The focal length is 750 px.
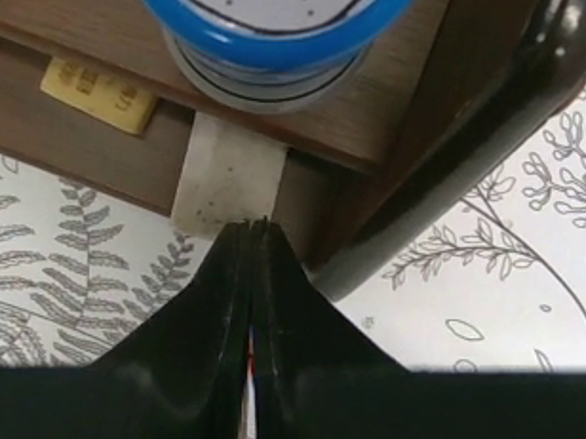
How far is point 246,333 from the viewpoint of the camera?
0.10 m

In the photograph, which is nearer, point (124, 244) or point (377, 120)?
point (377, 120)

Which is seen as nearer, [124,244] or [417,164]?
[417,164]

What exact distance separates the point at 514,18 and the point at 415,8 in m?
0.04

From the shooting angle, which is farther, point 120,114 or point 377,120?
point 120,114

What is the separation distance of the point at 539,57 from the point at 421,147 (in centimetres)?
2.9

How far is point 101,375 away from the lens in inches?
1.36

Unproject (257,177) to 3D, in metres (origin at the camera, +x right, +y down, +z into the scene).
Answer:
(-0.007, -0.008, 0.138)

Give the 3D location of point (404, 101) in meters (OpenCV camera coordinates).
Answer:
(0.018, -0.020, 0.124)

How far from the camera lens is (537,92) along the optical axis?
0.08 metres

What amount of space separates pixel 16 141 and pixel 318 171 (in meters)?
0.07

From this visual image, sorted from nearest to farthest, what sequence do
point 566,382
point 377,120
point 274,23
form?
point 566,382 → point 274,23 → point 377,120

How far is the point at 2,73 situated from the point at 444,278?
0.427 ft

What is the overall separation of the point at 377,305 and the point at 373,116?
0.10 metres

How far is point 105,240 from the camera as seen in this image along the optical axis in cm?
20.8

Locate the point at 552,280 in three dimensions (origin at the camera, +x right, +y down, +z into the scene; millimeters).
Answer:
(74, 17, 219)

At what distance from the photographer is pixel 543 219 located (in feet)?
0.71

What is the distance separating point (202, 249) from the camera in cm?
21.0

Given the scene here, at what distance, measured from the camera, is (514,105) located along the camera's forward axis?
0.08 m

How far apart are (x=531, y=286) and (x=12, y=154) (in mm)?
145

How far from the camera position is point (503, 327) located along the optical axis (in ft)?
0.72

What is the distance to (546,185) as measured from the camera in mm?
217

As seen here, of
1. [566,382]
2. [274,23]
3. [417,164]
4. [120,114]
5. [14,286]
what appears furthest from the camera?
[14,286]
